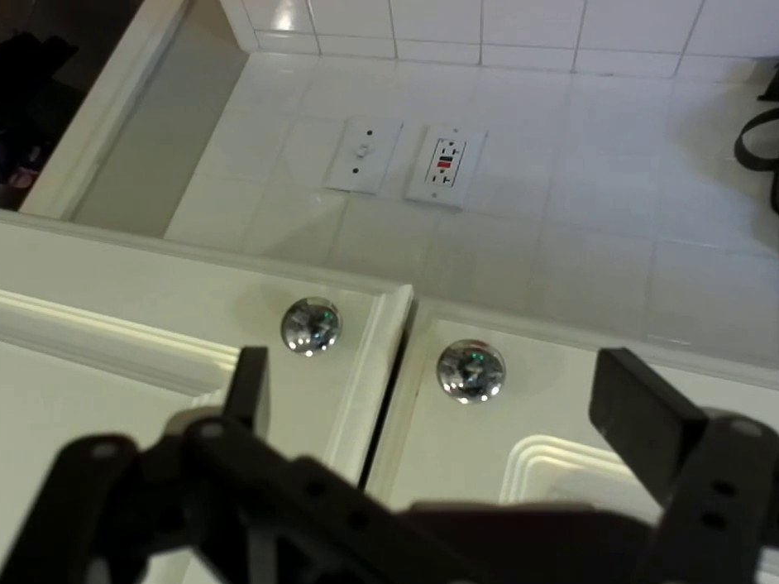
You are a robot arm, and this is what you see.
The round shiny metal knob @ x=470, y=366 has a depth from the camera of 0.287 m.
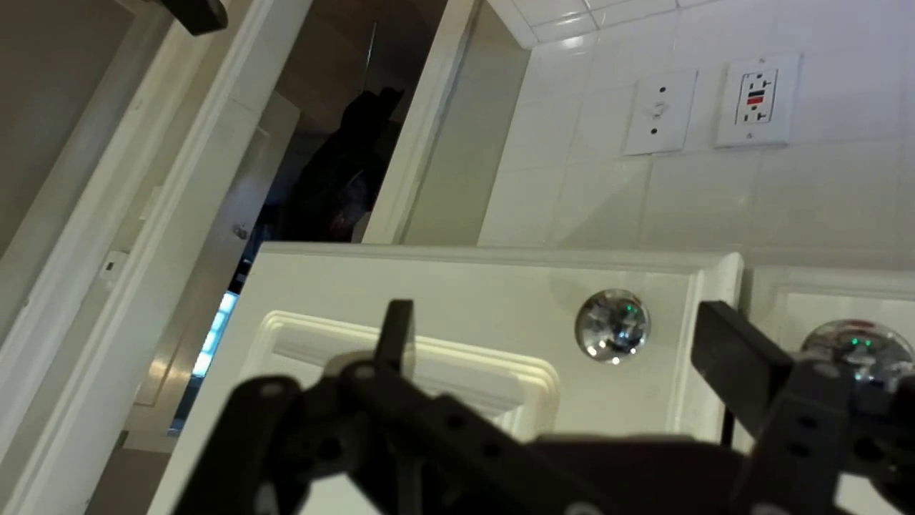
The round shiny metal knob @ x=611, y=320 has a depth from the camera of 0.213 m.
